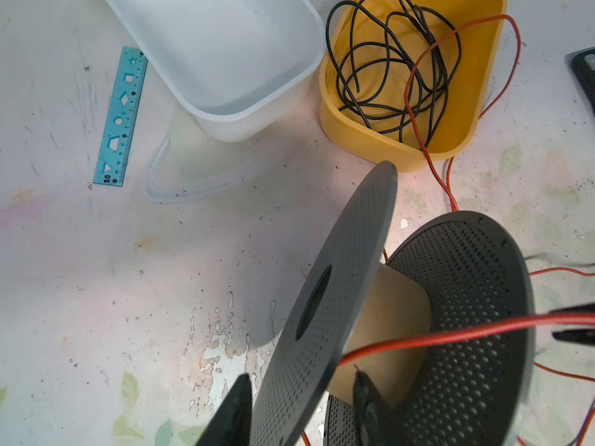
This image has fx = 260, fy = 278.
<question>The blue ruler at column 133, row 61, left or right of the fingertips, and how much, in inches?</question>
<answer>7.6 inches left</answer>
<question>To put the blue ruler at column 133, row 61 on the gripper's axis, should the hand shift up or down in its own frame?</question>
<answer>up</answer>
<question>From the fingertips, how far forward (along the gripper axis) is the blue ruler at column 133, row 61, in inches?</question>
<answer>~12.0 inches</answer>
